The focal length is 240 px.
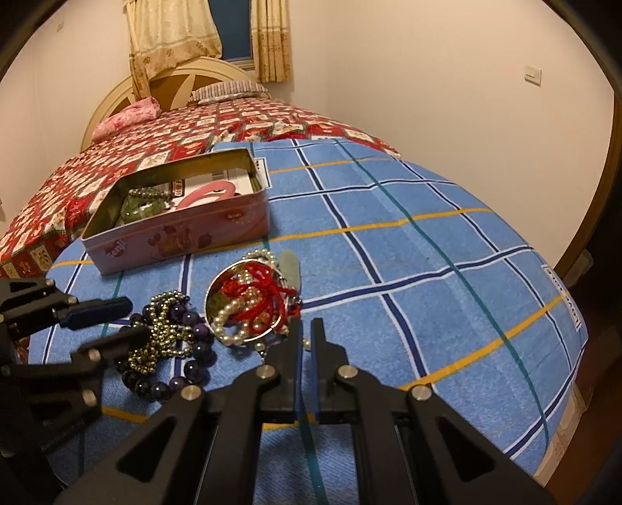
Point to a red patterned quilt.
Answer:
[155,135]

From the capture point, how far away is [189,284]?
0.18 m

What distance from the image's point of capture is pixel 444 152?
1.04 metres

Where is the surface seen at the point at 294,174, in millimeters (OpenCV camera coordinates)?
(-13, -129, 320)

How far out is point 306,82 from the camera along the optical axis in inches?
73.67

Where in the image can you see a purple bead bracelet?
(194, 369)

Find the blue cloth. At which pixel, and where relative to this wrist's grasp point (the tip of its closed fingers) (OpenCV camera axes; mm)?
(427, 272), offset (105, -31, 55)

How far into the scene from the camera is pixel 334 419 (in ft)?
0.22

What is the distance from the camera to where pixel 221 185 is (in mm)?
272

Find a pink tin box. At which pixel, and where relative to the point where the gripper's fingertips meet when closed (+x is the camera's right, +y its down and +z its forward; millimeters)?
(186,236), offset (-107, -62, 68)

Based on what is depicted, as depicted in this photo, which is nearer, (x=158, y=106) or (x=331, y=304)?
(x=331, y=304)

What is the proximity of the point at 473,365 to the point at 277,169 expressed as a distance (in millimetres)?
336

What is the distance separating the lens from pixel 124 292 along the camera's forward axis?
0.17m

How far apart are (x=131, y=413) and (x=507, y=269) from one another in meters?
0.34

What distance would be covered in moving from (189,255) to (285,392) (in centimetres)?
17.9

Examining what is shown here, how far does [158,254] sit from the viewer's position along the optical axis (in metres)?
0.20

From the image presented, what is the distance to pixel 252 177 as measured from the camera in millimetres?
315

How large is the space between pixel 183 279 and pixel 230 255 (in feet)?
0.16

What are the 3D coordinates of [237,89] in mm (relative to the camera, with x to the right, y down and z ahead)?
(-525, -1397, 1460)

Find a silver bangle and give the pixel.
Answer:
(211, 287)

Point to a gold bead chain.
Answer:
[159,338]

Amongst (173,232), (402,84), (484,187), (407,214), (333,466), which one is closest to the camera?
(333,466)

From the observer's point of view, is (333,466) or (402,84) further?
(402,84)
